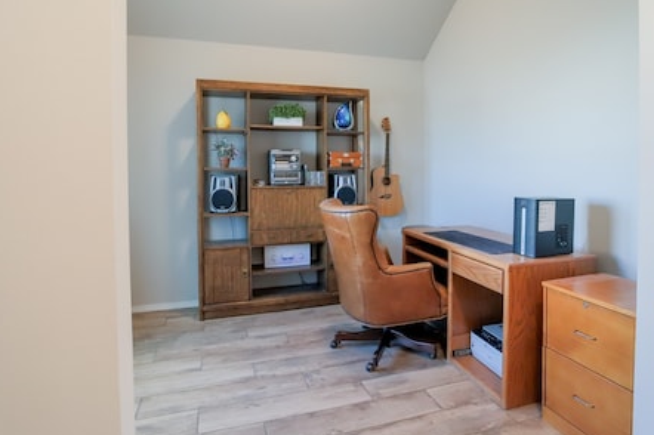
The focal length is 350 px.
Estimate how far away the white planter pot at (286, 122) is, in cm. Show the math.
Edges: (271, 121), (303, 121)
Real size ~ 28.3 cm
Size in the image = 303 - 271 = 32 px
Distance from the camera = focal length * real size / size in the image = 350 * 28.3 / 32 = 309.5 cm
